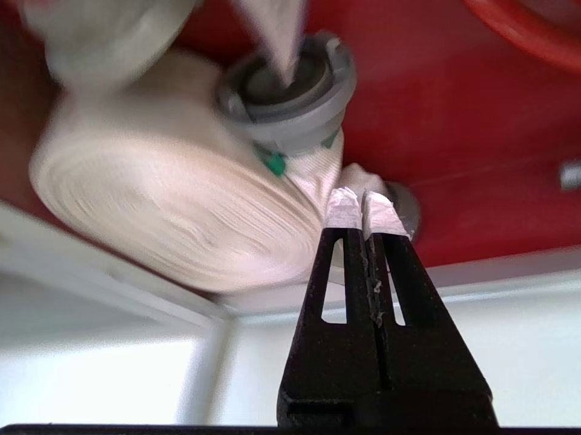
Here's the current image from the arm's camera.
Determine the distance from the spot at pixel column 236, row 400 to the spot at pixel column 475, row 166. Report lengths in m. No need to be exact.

0.40 m

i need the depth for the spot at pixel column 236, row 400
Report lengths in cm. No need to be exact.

47 cm

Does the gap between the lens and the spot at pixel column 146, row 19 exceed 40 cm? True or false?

false

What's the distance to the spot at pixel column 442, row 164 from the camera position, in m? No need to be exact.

0.46 m

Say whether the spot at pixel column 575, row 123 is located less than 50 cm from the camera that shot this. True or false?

true

